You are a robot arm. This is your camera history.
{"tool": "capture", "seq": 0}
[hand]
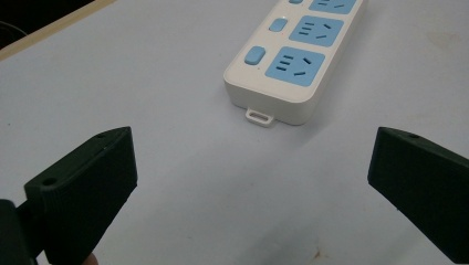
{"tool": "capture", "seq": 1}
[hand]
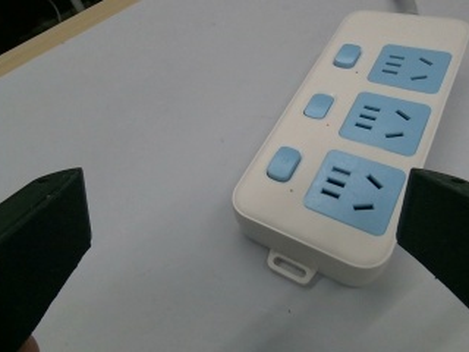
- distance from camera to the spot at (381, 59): 183mm.
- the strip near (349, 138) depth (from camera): 155mm.
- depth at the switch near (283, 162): 152mm.
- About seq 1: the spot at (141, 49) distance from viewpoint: 287mm.
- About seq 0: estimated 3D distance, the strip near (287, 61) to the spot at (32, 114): 261mm.
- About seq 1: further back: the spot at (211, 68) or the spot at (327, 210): The spot at (211, 68).
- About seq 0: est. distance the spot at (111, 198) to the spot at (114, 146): 17mm.
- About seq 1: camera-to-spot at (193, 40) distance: 279mm.
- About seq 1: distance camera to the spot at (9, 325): 60mm.
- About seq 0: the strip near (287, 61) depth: 178mm.
